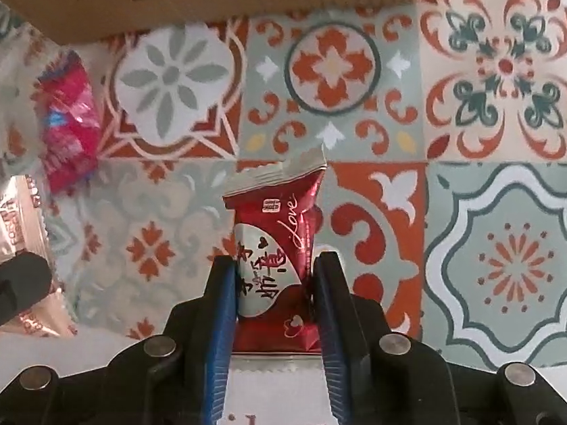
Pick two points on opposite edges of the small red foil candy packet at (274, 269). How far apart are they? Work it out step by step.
Physical span ~ 5.7 cm
Opposite edges: (274, 164), (274, 353)
Span in pixels = 353 - 164 = 189 px
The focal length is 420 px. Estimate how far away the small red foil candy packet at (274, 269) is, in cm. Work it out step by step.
Distance from the camera = focal length * physical span / span in pixels = 420 * 5.7 / 189 = 12.7 cm
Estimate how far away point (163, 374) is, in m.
0.069
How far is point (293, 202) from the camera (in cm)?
11.5
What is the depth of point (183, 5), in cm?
21.5
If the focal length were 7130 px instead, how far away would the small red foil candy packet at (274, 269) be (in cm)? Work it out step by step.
Distance from the camera = focal length * physical span / span in pixels = 7130 * 5.7 / 189 = 215.0 cm
